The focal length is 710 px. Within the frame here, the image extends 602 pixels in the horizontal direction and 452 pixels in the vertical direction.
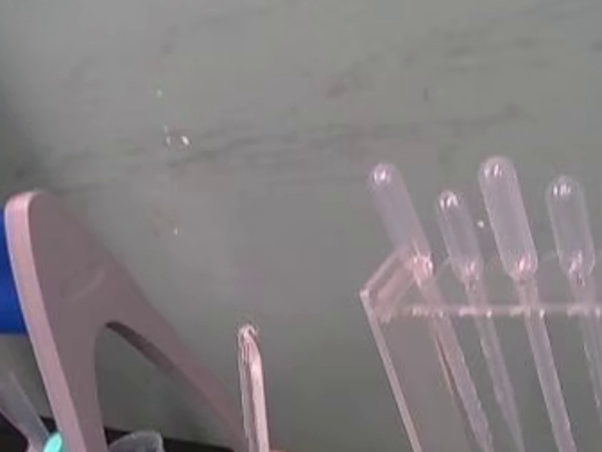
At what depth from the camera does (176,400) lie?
3.608 feet

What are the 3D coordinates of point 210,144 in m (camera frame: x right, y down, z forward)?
(-0.101, -0.089, 0.793)

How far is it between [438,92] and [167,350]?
34.4 cm

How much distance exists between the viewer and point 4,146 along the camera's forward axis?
3.293ft

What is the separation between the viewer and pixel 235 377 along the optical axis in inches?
37.92

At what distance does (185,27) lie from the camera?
0.735 meters

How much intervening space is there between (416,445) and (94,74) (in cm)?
64.1

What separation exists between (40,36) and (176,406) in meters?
0.587

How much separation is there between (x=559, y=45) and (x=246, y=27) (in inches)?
11.43

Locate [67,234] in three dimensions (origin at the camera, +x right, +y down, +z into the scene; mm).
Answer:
(-123, 4, 366)

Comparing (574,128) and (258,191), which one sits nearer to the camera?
(574,128)

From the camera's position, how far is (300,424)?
0.936 metres

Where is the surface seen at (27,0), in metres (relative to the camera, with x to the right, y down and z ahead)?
(-0.320, -0.262, 0.837)

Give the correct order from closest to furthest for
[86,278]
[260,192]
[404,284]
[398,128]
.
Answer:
[404,284] → [86,278] → [398,128] → [260,192]

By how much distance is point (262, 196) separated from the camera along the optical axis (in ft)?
2.585

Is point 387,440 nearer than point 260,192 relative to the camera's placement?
No

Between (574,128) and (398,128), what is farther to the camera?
(398,128)

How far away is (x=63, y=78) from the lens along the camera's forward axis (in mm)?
868

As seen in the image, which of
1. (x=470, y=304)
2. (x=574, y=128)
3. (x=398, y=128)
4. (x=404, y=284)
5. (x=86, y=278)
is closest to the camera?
(x=470, y=304)

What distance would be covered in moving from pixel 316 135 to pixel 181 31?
0.178 m

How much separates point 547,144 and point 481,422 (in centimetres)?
30.1

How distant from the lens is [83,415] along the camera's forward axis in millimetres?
359

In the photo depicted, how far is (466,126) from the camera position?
2.056 ft
